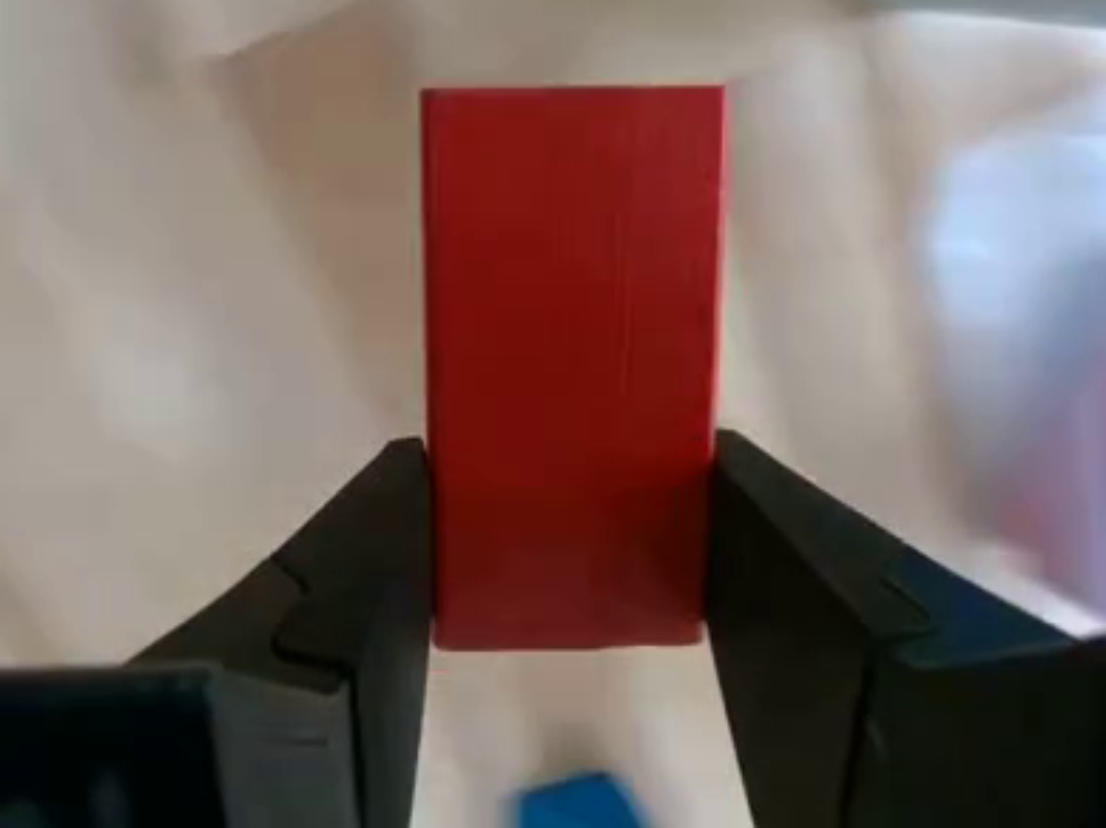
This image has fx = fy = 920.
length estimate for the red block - 5.7 centimetres.
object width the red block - 2.9 centimetres.
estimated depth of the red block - 9.2 centimetres.
